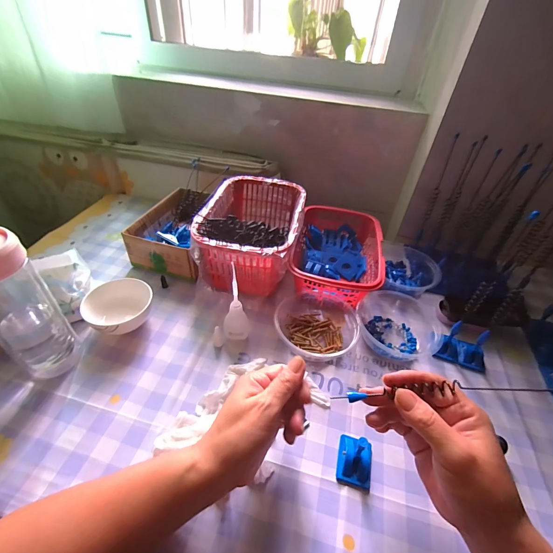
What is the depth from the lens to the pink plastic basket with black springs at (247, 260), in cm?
53.0
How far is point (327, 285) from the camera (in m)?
0.49
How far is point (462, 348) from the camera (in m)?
0.40
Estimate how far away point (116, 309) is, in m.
0.40
